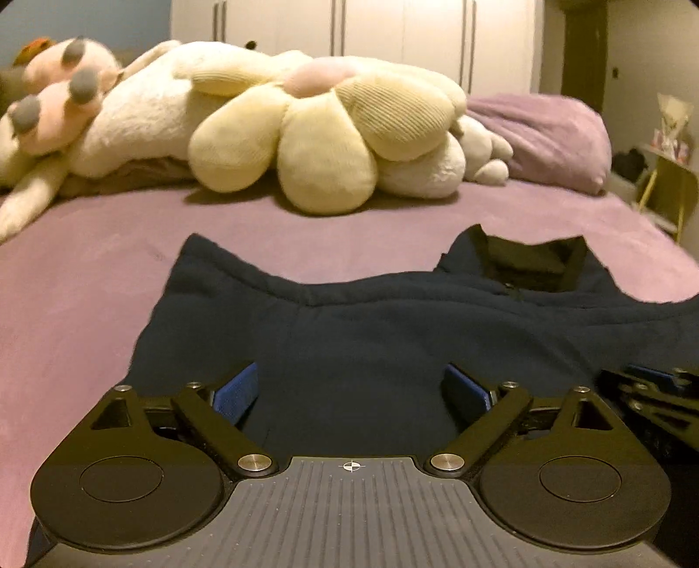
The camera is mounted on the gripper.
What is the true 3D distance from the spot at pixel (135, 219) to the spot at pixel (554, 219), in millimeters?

709 mm

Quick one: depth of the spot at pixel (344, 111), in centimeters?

44 cm

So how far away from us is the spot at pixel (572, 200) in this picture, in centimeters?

57 cm

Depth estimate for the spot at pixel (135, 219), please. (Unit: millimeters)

455 mm

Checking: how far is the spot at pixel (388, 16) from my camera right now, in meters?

1.44 m

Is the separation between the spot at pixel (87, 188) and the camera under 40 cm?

no

